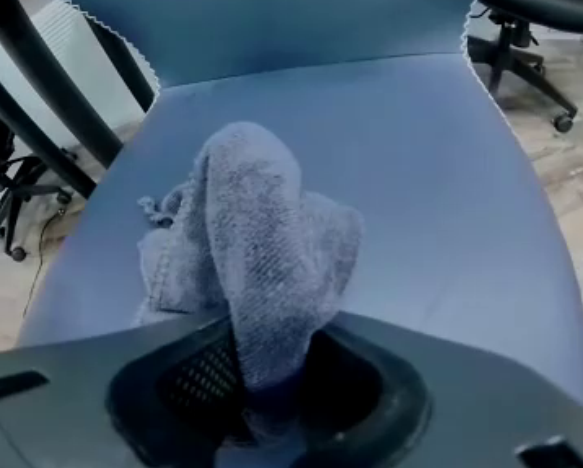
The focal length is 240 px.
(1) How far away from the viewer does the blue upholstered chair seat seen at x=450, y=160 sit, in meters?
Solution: 0.149 meters or so.
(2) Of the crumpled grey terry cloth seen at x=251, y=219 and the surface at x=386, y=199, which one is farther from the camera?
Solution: The surface at x=386, y=199 is more distant.
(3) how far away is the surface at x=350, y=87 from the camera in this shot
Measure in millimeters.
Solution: That's 191 millimeters.
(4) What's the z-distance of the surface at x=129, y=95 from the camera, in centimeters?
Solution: Around 95.1 centimeters.
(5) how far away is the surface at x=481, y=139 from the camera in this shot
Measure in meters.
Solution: Its depth is about 0.149 meters.
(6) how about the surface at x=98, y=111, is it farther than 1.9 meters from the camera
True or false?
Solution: false
